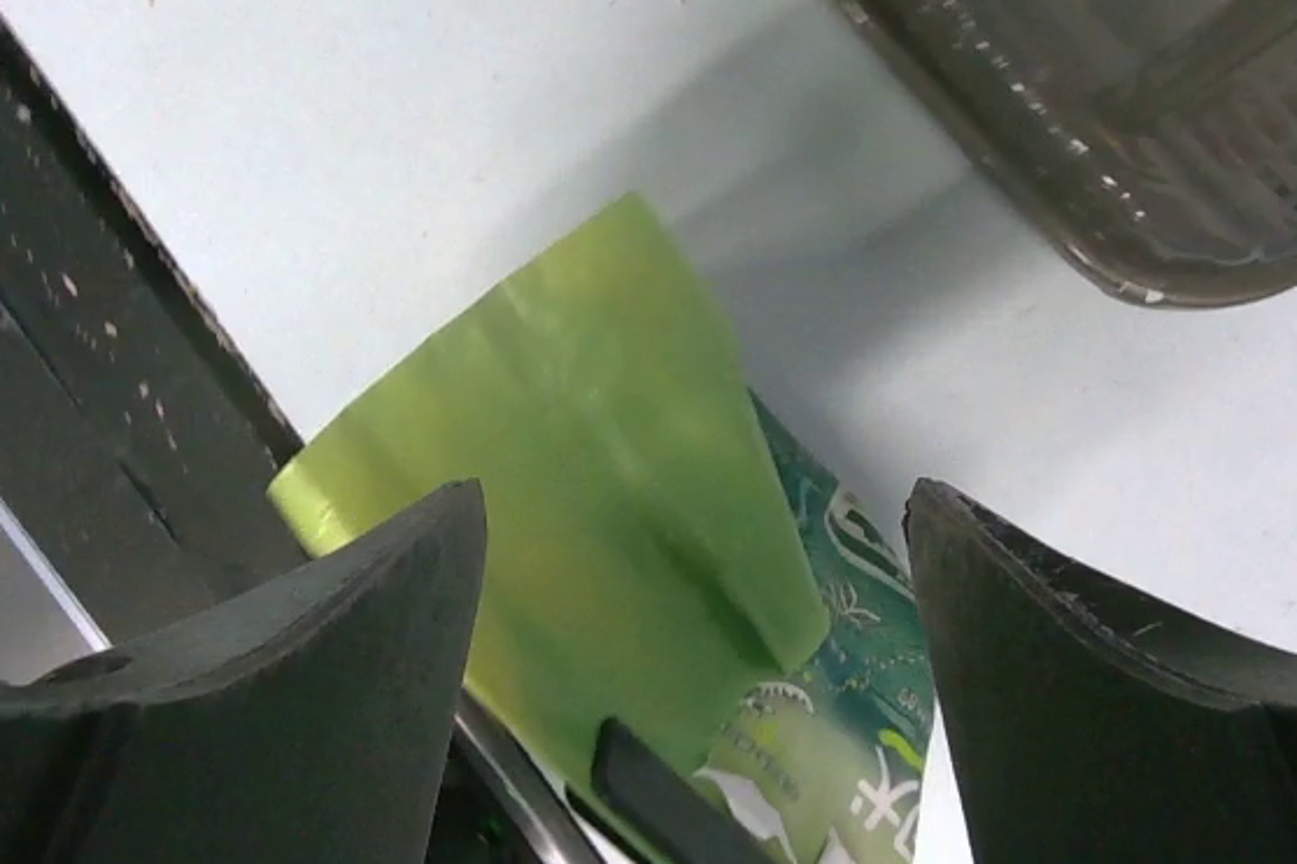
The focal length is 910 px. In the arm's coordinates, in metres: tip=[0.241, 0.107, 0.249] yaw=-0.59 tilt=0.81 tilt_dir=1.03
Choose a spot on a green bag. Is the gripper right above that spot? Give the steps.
Green bag: at (653, 592)
Going straight down, the gripper lands at: (714, 442)
Error right in the image: about -0.015 m
Error up in the image: about -0.037 m
Image right, in the arm's axes = (cos(yaw), sin(yaw)) = (cos(-0.59), sin(-0.59)) = (0.831, -0.556)
Image up, in the arm's axes = (-sin(yaw), cos(yaw)) = (0.556, 0.831)
Move = error right * image right + error up * image up = -0.015 * (0.831, -0.556) + (-0.037) * (0.556, 0.831) = (-0.033, -0.022) m
New position = tip + move = (0.241, 0.107) + (-0.033, -0.022) = (0.208, 0.085) m
Length of the move = sqrt((-0.033)^2 + (-0.022)^2) = 0.040 m
Lined up (within 0.02 m)? 0.040 >= 0.02, so no
